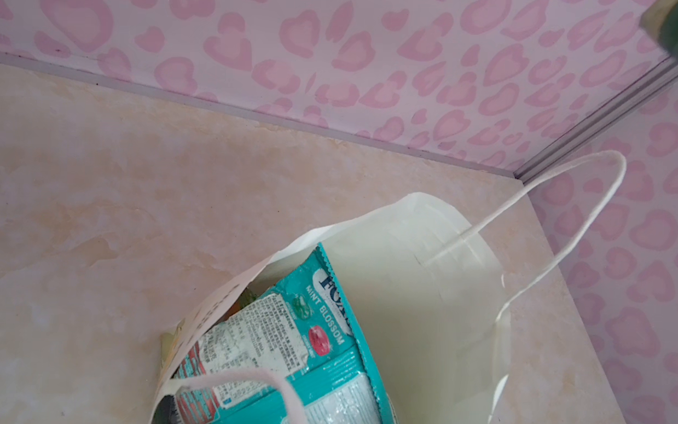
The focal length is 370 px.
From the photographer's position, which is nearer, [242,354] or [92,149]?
[242,354]

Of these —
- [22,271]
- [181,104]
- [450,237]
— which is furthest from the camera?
[181,104]

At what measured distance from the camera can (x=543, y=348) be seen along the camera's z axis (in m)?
0.645

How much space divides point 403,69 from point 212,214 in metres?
0.368

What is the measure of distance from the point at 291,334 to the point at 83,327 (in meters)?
0.249

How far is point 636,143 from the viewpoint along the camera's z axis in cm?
76.4

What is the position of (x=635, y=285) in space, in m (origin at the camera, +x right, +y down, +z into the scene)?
(0.566, 0.136, 0.734)

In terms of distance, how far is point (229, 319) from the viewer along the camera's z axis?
225 mm

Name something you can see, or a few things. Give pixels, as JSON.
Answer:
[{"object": "teal packet", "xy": [293, 372]}]

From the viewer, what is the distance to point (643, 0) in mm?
609

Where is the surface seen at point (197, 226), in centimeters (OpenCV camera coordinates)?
(-17.5, 1.8, 44.1)

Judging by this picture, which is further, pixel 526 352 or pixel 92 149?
pixel 526 352

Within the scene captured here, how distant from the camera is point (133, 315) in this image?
1.169ft

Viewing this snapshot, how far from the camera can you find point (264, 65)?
547 mm

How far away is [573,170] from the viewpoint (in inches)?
33.74

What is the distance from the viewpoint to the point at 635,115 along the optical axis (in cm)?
77.2

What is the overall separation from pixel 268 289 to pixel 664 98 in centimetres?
84.8

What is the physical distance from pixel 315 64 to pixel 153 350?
0.424 m
